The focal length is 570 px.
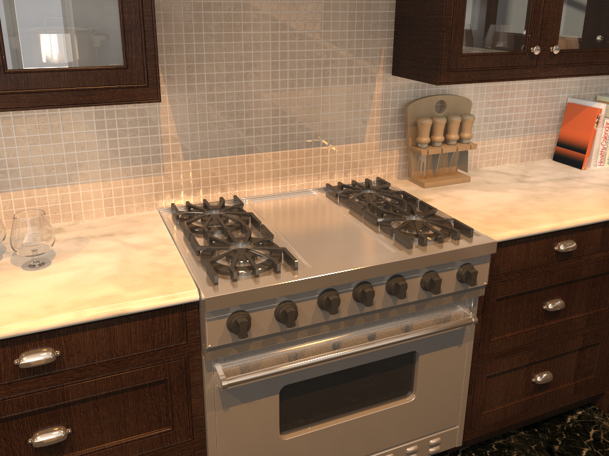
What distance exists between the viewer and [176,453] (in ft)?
5.37

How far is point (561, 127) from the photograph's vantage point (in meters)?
2.61

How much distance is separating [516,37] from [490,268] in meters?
0.83

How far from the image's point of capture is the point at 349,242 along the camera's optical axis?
175 cm

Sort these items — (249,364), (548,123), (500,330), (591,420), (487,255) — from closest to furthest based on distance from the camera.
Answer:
(249,364), (487,255), (500,330), (591,420), (548,123)

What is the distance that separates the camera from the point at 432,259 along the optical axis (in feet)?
5.46

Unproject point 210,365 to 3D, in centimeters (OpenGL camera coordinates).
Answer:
(-25, -36, -155)

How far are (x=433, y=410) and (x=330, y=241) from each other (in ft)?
2.33

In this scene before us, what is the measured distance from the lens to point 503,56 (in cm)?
197

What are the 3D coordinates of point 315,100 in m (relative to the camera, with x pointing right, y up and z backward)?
(0.04, 0.47, -2.07)

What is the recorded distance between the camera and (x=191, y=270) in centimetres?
155

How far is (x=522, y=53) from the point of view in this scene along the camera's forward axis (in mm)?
2001

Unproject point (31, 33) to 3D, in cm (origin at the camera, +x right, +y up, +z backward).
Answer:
(-68, 49, -138)

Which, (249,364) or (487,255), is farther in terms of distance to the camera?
(487,255)

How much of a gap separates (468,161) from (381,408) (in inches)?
45.0

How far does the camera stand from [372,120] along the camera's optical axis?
7.21ft

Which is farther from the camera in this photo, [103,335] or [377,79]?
[377,79]

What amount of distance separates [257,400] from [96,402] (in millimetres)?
433

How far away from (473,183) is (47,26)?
5.38 feet

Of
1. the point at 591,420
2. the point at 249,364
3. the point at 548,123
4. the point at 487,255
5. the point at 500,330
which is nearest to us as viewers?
the point at 249,364

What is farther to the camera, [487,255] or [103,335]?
[487,255]

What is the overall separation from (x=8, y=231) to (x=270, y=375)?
948mm

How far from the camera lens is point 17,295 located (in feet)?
4.69
